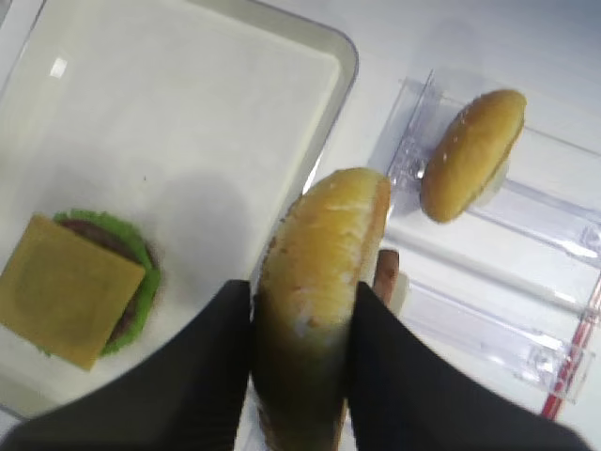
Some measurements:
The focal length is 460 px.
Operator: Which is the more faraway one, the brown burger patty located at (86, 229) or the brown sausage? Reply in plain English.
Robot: It would be the brown burger patty.
